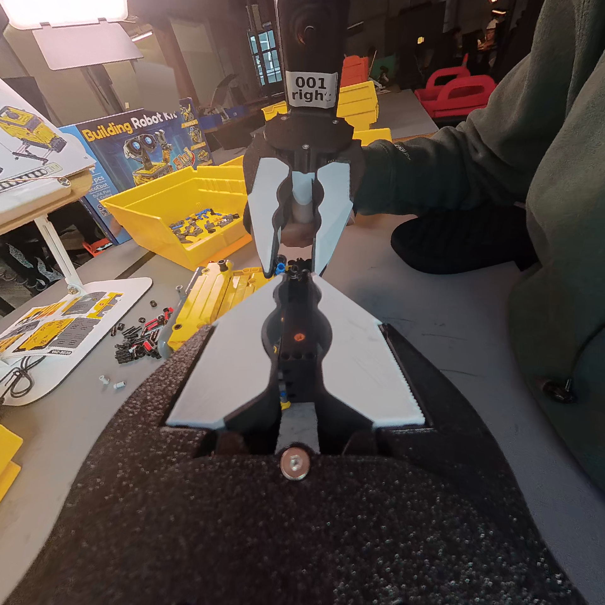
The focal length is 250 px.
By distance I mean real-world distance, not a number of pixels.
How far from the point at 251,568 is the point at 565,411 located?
21.2cm

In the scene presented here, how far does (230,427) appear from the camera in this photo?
0.063 metres

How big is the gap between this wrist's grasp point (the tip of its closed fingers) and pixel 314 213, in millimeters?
106

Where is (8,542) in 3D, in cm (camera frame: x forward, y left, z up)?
(17.8, 20.6, -16.8)

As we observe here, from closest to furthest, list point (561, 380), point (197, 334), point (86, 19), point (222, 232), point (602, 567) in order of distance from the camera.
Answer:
point (197, 334)
point (602, 567)
point (561, 380)
point (222, 232)
point (86, 19)

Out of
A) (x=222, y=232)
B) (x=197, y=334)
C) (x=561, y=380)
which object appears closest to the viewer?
(x=197, y=334)

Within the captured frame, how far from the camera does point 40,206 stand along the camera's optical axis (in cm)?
30.6

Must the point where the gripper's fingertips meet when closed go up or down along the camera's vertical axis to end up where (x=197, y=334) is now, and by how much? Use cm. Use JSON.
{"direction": "down", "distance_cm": 2.6}

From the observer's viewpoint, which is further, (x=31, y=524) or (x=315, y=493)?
(x=31, y=524)

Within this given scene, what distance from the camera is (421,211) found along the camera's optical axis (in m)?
0.361

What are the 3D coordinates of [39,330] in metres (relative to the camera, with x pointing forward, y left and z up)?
(0.354, 0.367, -0.039)

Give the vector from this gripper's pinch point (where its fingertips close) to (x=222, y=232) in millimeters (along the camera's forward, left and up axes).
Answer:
(242, 124, 95)

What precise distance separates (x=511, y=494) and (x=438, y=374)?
0.100ft

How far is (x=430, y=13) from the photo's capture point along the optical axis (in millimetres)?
3537

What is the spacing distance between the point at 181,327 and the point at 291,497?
14.8 cm

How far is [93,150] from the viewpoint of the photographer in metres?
0.502

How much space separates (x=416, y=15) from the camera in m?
3.544

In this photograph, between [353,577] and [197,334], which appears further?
[197,334]

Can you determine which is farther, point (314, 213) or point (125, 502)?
point (314, 213)

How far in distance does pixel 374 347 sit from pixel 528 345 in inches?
7.41

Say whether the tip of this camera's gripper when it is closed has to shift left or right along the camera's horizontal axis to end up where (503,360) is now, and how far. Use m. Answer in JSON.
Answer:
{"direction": "right", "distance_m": 0.165}

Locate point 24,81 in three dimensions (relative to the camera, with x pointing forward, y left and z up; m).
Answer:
(1.268, 1.389, 1.106)

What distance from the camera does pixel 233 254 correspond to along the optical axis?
0.444 metres

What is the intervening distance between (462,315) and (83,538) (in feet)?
0.936

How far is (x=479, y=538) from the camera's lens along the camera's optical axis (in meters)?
0.043

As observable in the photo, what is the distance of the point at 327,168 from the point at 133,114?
58.3 centimetres

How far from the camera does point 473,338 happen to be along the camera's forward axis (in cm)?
22.9
